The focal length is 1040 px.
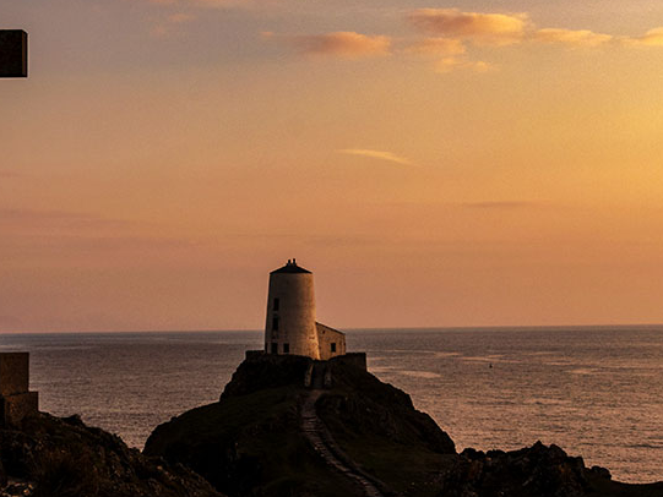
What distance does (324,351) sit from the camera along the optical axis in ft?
230

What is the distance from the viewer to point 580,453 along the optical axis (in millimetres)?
58169

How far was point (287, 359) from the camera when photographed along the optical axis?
62645 mm

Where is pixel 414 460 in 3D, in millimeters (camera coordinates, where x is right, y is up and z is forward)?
(3109, -7990, 39044)

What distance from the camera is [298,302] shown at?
6672 centimetres

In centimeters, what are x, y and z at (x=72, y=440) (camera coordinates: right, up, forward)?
(-300, -222, 1188)

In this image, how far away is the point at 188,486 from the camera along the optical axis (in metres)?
12.7

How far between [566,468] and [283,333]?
4560 centimetres

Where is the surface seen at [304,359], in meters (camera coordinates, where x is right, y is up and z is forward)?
(-1.68, -6.80, 63.44)

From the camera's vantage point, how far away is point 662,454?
59.5 m

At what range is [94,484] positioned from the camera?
1008 cm

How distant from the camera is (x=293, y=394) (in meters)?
50.9

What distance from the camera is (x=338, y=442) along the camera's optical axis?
139 ft

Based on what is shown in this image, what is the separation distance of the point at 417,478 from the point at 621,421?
47.8 m

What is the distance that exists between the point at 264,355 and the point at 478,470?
41.7 m
